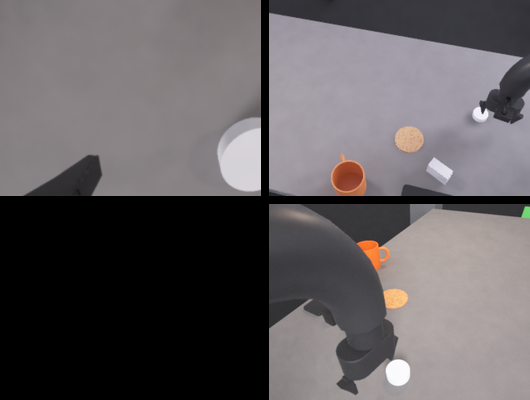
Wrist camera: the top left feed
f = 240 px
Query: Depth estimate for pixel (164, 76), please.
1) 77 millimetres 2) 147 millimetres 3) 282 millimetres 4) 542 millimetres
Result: 2)
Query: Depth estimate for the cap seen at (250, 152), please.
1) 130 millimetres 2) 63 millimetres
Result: 1)
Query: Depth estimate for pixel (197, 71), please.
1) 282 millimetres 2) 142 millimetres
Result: 2)
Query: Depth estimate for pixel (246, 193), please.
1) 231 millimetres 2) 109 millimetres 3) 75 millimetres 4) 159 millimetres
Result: 4)
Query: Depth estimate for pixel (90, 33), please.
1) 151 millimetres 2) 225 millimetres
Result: 1)
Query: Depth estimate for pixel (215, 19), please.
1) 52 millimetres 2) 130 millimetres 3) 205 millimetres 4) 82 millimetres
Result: 2)
